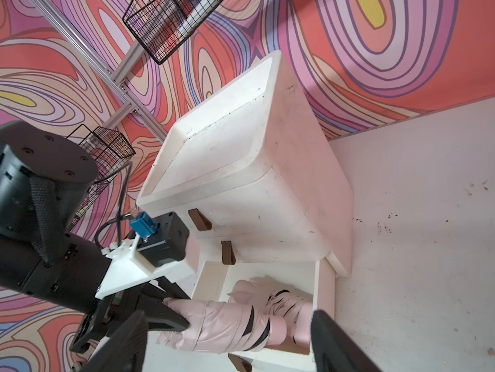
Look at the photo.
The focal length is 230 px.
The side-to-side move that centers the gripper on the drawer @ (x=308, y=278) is 13.0 cm to the right.
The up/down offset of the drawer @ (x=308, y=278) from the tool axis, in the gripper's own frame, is 20.8 cm down.
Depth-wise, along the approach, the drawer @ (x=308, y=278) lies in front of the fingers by 22.5 cm.
